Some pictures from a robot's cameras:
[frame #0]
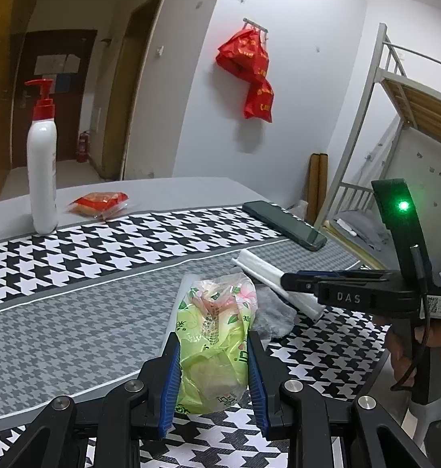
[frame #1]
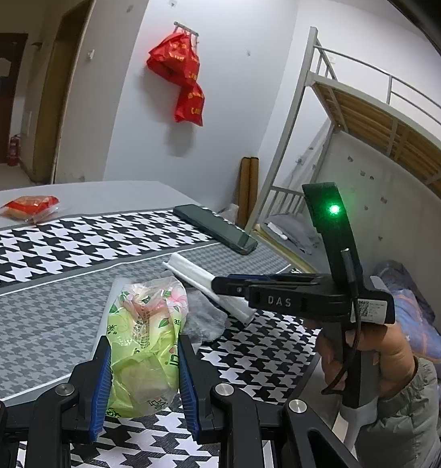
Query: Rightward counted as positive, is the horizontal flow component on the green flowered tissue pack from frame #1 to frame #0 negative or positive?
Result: positive
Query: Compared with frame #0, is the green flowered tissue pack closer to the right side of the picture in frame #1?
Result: no
